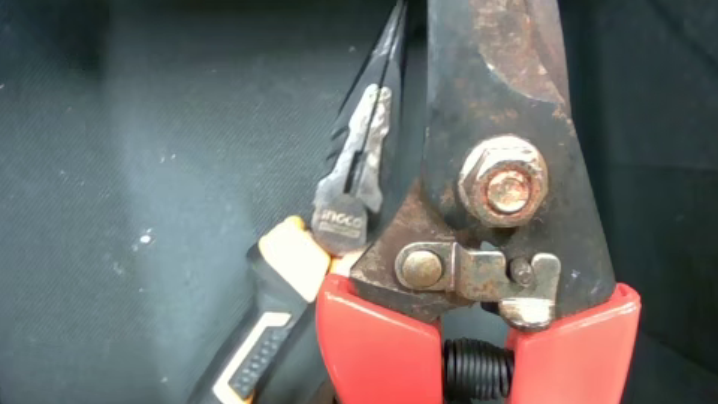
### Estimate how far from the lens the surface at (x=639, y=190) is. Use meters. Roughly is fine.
Somewhere near 0.11 m.

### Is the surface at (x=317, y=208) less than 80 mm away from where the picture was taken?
no

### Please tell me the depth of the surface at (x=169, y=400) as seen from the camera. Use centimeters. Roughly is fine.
Looks like 15 cm.

